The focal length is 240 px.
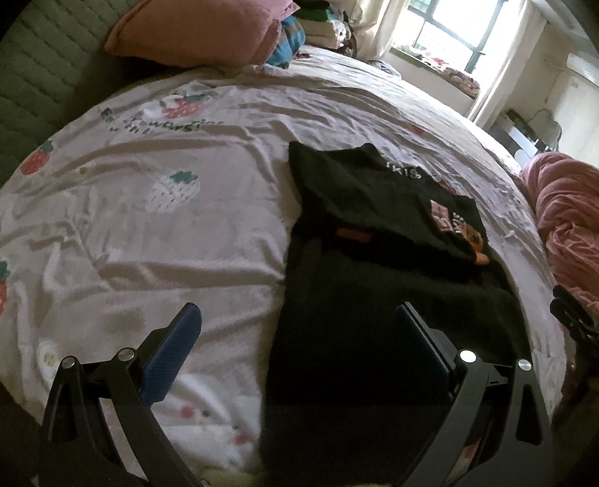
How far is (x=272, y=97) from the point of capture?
1.479 ft

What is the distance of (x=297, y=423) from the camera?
13.3 cm

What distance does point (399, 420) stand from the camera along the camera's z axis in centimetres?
14.4

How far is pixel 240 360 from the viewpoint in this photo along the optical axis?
156 mm

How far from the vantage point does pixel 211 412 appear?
121mm

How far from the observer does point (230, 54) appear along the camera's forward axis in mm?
431

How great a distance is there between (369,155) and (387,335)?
0.993 feet

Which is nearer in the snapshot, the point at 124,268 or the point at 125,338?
the point at 125,338

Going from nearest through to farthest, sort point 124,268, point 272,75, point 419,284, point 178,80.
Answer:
point 124,268 < point 419,284 < point 178,80 < point 272,75

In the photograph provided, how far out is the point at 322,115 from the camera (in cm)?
43.7

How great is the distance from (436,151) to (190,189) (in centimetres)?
59.0

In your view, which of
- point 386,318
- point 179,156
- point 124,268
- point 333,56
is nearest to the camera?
point 124,268

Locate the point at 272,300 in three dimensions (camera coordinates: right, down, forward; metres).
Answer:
(-0.023, 0.049, 0.198)

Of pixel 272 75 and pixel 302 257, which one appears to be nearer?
pixel 302 257

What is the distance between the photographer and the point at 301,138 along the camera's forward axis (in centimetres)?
38.1

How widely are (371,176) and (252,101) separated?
0.942 ft

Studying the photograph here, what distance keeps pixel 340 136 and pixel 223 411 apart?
1.480 feet

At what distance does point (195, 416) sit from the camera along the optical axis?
11.5 cm

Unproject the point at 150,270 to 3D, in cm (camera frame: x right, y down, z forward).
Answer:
(-12.4, 2.3, 17.0)

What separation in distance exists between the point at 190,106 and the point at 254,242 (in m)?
0.34

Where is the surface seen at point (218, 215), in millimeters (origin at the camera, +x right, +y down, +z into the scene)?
(-86, -30, 241)

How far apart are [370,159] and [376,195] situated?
0.301 feet

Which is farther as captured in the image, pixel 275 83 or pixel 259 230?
pixel 275 83
